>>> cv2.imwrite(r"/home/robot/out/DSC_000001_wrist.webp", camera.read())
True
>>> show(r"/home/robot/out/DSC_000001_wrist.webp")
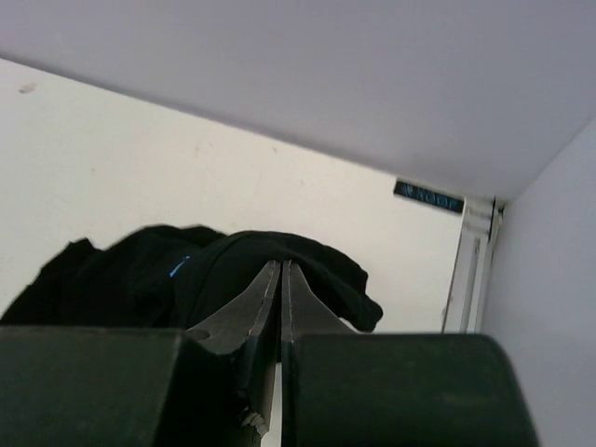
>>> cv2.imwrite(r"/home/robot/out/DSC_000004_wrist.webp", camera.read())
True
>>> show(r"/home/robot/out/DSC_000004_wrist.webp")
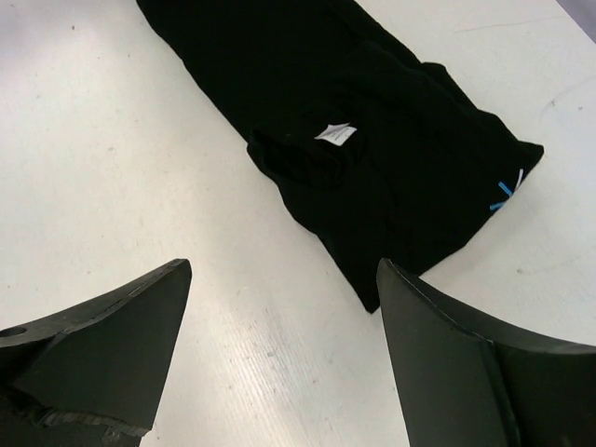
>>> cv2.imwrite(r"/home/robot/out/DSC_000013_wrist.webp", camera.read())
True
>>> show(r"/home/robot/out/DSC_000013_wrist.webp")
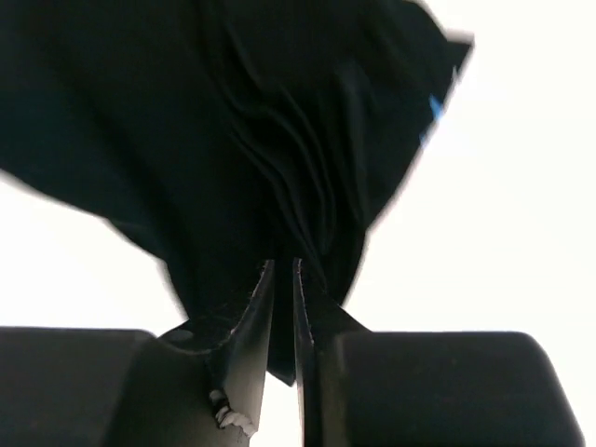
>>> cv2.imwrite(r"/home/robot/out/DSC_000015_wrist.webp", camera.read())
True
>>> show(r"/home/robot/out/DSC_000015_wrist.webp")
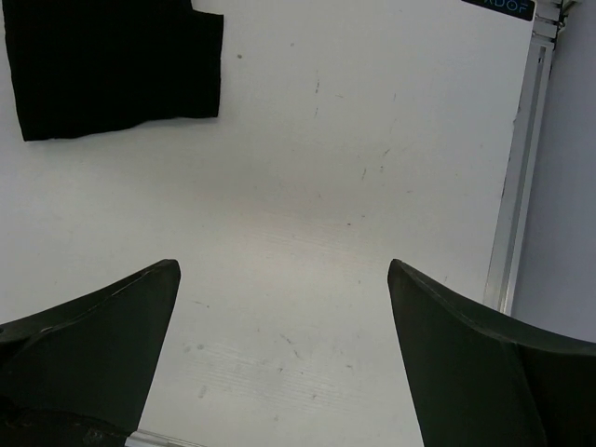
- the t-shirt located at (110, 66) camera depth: 45 cm
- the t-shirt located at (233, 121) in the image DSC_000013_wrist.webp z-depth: 20 cm
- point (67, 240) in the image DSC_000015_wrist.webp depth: 44 cm
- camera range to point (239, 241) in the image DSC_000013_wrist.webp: 21 cm
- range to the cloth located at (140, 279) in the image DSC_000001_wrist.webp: 45 cm
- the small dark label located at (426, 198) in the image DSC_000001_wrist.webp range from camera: 58 cm
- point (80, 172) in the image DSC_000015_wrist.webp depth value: 45 cm
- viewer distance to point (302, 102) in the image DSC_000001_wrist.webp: 56 cm
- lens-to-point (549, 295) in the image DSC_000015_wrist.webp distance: 44 cm
